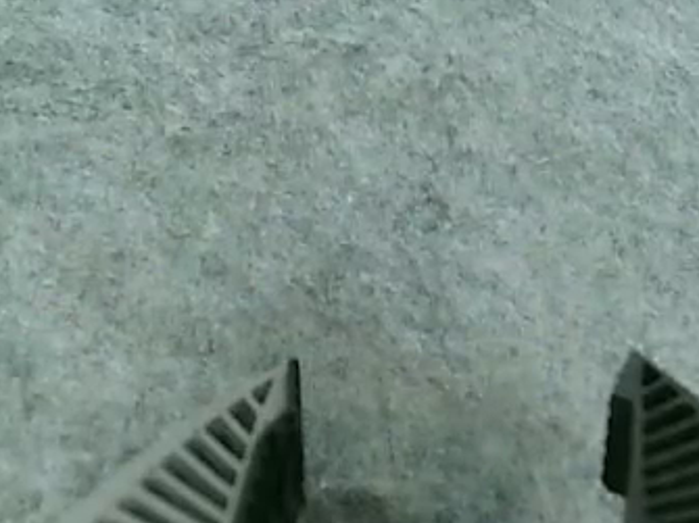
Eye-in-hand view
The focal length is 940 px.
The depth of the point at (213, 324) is 20.0 cm.
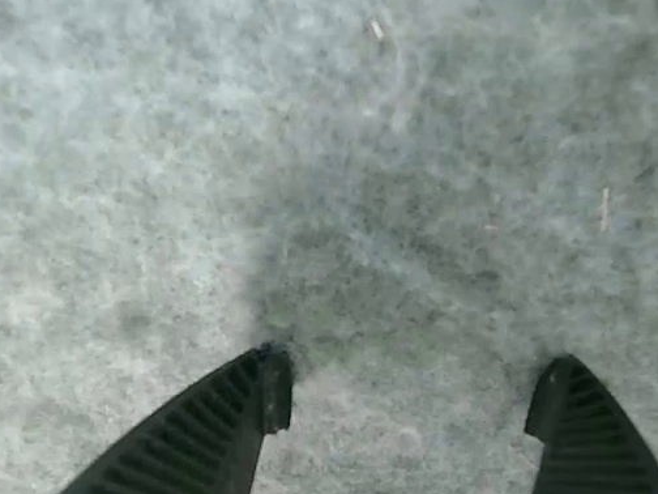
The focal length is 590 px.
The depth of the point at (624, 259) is 11.1 cm.
